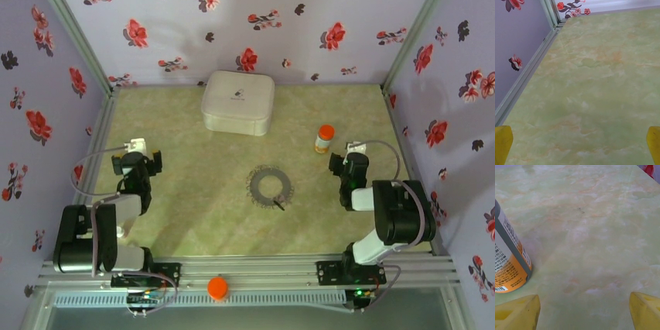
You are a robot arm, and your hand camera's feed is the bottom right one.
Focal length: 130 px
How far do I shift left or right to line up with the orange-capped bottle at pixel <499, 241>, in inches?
Best guess: 2.5 inches left.
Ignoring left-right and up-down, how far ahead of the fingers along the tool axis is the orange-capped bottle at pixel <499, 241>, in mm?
The orange-capped bottle at pixel <499, 241>: 22 millimeters.
